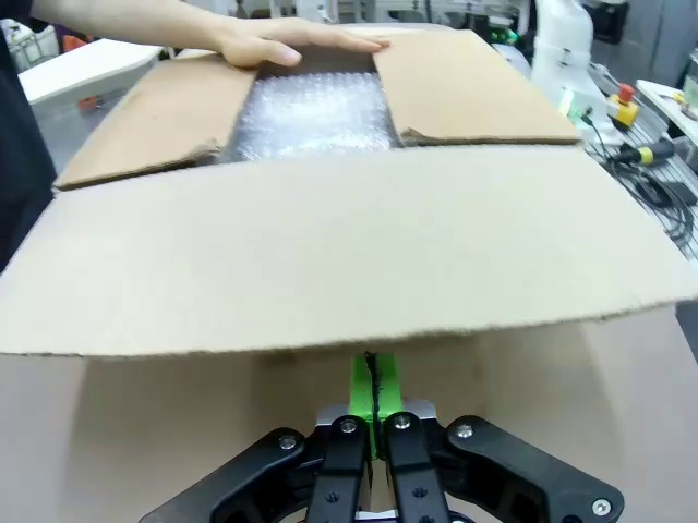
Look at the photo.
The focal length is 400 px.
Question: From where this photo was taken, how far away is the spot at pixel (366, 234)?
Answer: 0.153 meters

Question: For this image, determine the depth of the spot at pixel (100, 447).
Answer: 0.200 meters

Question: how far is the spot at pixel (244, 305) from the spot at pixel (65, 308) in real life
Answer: 0.080 meters

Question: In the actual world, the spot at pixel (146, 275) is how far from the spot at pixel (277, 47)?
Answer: 0.241 meters

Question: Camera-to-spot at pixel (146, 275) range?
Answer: 0.143 meters

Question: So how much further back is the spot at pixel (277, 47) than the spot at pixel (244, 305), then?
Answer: 0.166 meters

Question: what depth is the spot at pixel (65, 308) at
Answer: 0.130 meters

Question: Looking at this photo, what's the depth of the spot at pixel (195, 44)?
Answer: 0.333 meters

